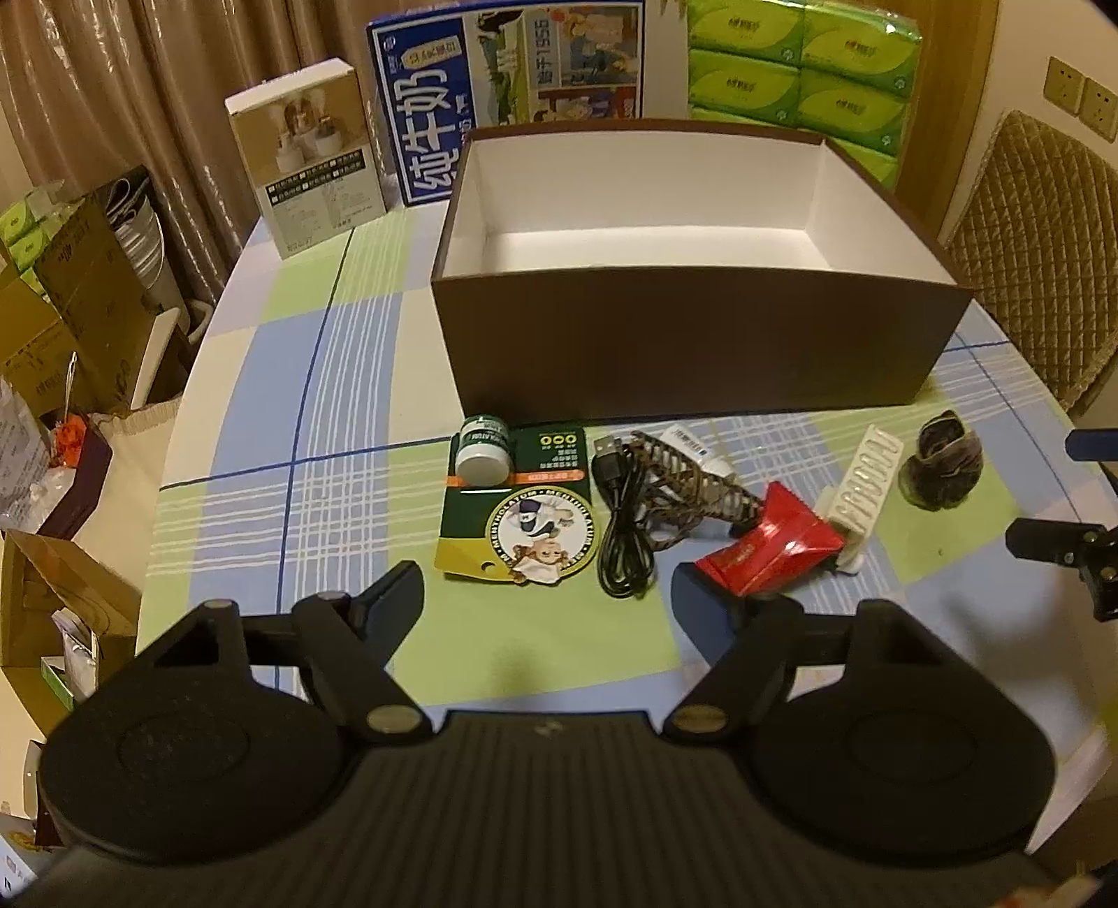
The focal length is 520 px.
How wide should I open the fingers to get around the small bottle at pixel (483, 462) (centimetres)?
3.1 centimetres

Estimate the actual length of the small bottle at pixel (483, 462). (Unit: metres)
0.044 metres

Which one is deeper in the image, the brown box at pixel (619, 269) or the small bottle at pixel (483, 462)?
the small bottle

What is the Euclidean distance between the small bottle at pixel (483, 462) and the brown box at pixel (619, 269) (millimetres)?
133 millimetres

